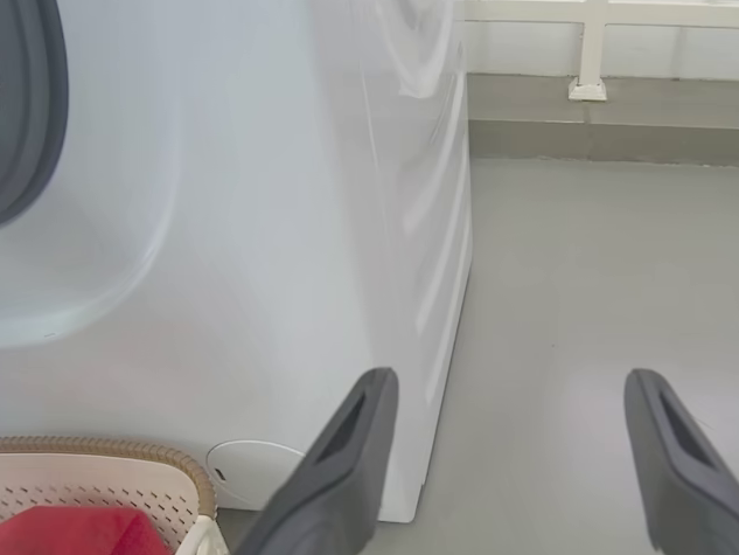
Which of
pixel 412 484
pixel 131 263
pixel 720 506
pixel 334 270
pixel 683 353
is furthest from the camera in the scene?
pixel 683 353

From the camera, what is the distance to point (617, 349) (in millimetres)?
665

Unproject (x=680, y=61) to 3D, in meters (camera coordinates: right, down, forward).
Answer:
(0.654, -0.466, 1.159)

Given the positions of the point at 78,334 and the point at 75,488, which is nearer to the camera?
the point at 78,334

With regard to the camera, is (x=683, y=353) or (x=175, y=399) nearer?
(x=175, y=399)

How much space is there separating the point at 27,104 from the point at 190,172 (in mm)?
96

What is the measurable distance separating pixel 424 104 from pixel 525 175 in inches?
24.90

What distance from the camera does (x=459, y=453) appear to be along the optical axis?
1.904 feet

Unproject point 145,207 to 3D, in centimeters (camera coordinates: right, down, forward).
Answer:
(-12.5, -3.9, 36.8)

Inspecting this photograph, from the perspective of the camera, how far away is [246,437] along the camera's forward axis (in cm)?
45.8

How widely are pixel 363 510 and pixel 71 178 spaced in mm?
346

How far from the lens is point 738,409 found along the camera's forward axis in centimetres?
55.9

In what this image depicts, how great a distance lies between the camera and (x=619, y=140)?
3.399 ft

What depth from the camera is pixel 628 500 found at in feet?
1.636

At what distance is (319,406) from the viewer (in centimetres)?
41.4

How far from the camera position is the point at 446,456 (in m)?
0.580

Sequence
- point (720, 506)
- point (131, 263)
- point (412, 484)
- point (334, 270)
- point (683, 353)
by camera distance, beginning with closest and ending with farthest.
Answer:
1. point (720, 506)
2. point (334, 270)
3. point (131, 263)
4. point (412, 484)
5. point (683, 353)

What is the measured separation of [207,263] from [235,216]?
0.135ft

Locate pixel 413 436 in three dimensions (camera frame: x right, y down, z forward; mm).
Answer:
(37, 137, 487)

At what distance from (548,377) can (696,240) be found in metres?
0.396

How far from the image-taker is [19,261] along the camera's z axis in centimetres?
42.8

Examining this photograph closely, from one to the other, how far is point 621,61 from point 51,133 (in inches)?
45.51
